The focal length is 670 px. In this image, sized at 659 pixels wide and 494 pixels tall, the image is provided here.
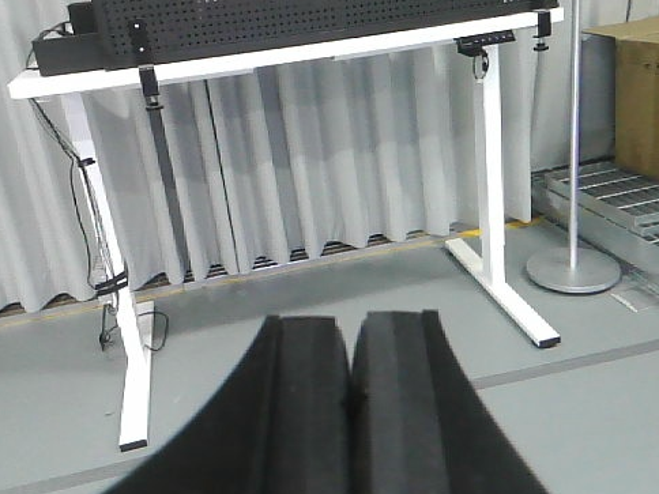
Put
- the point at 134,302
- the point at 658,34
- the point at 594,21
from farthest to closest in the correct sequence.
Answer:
the point at 594,21, the point at 658,34, the point at 134,302

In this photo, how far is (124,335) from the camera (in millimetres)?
1807

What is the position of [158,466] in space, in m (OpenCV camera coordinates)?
(-0.019, 0.025, 0.080)

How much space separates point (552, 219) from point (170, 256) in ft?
4.393

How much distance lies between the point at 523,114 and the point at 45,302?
1711mm

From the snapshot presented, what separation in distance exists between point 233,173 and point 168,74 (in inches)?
32.84

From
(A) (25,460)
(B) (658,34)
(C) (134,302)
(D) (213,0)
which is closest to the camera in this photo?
(D) (213,0)

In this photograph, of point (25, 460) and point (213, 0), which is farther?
point (25, 460)

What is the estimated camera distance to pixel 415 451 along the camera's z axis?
0.282 feet

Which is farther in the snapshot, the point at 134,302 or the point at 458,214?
the point at 458,214

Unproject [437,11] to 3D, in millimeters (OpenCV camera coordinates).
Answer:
(236, -513, 1425)

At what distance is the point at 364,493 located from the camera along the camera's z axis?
3.24 inches

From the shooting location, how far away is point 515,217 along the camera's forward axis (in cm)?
244.5

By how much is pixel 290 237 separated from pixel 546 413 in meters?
1.083

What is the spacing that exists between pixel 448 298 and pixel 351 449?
199.3 cm

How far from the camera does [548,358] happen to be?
1.721 meters

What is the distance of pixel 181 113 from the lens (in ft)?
6.752

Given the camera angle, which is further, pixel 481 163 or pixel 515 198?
pixel 515 198

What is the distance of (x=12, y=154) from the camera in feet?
6.816

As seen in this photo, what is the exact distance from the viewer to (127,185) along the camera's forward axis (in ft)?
7.039

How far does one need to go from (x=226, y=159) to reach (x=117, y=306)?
0.598 meters

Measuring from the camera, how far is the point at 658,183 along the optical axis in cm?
214.0

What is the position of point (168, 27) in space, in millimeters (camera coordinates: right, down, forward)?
(-321, -436, 1319)
